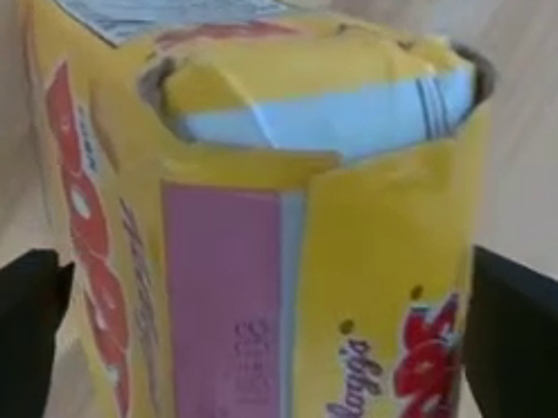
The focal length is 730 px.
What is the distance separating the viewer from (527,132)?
0.814ft

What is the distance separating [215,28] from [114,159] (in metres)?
0.020

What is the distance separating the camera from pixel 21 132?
0.181 m

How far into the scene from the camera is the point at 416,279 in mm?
79

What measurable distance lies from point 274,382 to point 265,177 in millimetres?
24

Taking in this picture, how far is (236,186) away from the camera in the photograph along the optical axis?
69 millimetres

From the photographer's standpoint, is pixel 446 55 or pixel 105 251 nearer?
pixel 446 55

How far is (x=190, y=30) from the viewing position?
0.274ft

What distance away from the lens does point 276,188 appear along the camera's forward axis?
6.9cm

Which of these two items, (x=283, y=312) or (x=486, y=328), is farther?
(x=486, y=328)

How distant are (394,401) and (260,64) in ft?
0.134

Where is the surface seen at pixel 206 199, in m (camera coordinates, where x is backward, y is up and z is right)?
(-0.070, 0.001, -0.007)

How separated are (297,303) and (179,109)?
0.91 inches

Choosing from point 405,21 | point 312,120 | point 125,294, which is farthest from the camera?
point 405,21

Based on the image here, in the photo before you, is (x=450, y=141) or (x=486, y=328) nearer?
(x=450, y=141)

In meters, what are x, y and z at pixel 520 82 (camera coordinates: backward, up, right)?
(-0.239, 0.040, 0.075)

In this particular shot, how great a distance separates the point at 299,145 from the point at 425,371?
0.106 ft

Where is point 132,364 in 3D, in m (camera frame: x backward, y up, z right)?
(-0.097, -0.021, -0.020)

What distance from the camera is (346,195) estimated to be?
71 millimetres

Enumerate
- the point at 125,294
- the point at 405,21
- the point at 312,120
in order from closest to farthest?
1. the point at 312,120
2. the point at 125,294
3. the point at 405,21

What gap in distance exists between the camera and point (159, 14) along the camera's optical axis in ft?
0.332

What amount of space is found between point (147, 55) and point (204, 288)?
0.082 ft

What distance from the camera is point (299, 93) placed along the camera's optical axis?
6.9cm
